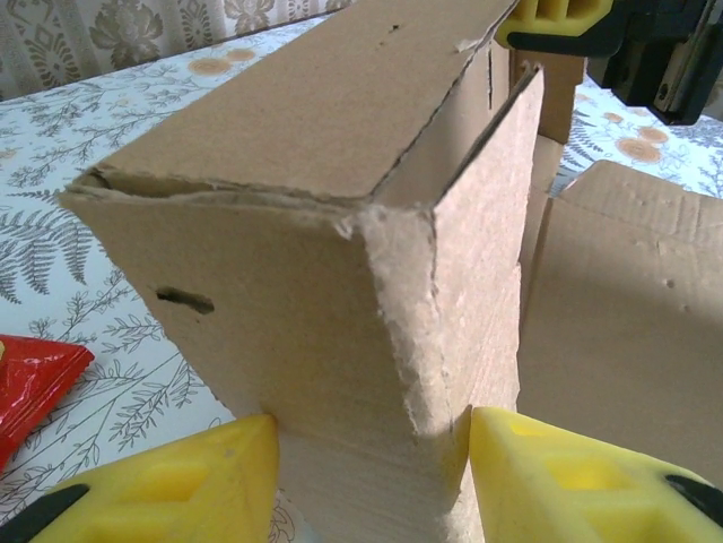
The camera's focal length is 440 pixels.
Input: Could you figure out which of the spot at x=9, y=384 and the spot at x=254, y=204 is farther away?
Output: the spot at x=9, y=384
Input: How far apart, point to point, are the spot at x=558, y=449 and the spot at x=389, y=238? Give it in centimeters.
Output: ~4.9 centimetres
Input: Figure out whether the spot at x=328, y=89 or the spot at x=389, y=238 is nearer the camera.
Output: the spot at x=389, y=238
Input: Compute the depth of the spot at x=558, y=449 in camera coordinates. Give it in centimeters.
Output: ~7.2 centimetres
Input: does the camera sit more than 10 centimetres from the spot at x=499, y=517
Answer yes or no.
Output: no
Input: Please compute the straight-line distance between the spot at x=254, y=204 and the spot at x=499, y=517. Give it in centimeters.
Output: ~6.5 centimetres
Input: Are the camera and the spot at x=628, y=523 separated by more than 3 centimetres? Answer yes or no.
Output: yes
